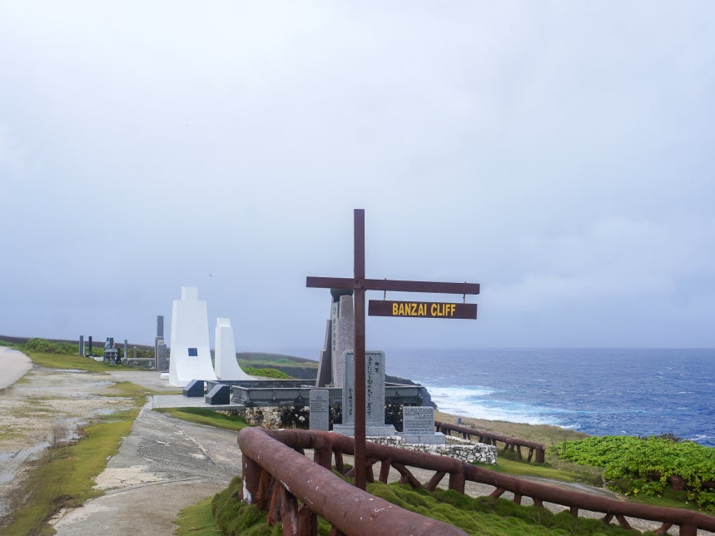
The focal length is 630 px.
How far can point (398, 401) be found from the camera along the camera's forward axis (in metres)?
18.7

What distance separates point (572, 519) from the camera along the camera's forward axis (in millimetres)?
6582

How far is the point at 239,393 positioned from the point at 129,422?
206 inches

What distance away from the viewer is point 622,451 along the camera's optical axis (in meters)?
14.4

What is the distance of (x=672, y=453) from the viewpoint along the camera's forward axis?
1227cm

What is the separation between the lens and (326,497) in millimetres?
3086

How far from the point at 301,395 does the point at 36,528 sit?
12563 mm

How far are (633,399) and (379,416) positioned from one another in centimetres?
6422

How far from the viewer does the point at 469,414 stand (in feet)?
161

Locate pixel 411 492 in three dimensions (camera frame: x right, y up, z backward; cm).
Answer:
(50, -209, -583)

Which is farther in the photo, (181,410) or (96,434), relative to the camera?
(181,410)

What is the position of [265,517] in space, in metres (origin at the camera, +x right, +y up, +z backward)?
(-0.68, -1.83, -4.63)

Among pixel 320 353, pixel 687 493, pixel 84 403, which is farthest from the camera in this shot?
pixel 320 353

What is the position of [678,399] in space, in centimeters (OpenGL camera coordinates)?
(3573, -1470, -6901)

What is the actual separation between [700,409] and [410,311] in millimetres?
63382

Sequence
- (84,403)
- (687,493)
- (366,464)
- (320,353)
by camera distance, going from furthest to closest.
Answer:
(320,353) > (84,403) > (687,493) > (366,464)

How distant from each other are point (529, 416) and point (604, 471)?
4095cm

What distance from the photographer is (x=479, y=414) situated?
49.5 metres

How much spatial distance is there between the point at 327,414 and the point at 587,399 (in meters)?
63.0

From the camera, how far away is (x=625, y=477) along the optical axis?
12.6m

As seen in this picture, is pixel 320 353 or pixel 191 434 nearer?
pixel 191 434

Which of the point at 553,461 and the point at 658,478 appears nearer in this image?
the point at 658,478

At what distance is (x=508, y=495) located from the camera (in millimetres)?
11309
